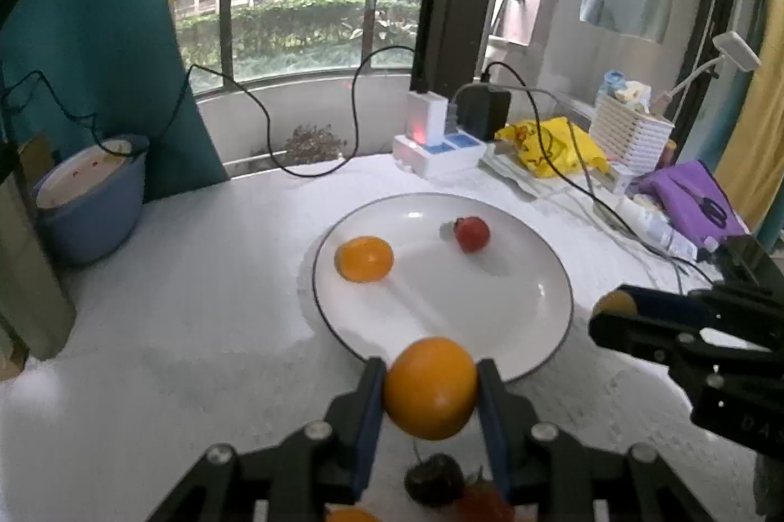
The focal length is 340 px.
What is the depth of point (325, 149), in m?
1.47
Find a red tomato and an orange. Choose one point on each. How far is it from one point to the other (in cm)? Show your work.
Red tomato: at (486, 515), depth ≈ 12.3 cm
Orange: at (429, 395), depth ≈ 9.7 cm
Gap across the image ≈ 7.6 cm
Depth gap = 12.3 - 9.7 = 2.6 cm
Total distance = √(gap across the image² + depth gap²) = √(7.6² + 2.6²) = 8.0 cm
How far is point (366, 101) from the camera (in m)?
1.58
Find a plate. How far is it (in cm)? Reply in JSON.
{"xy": [505, 298], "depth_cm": 24.1}
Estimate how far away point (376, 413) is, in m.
0.10
